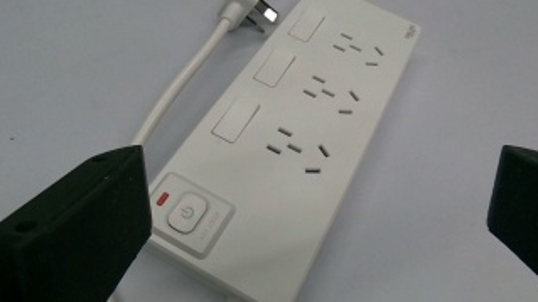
**Question:** What size is the power button at <189, 213> along its longest edge? (in cm) Number only.
**Answer:** 1.8

**Question:** What width must the gripper clear to close on the power button at <189, 213>? (in cm) Number only.
**Answer:** 1.3

**Question:** i need the depth for the power button at <189, 213>
(in cm) Number only.
**Answer:** 16.7

**Question:** Let me know the depth of the power strip at <301, 139>. (in cm) Number only.
**Answer:** 19.7

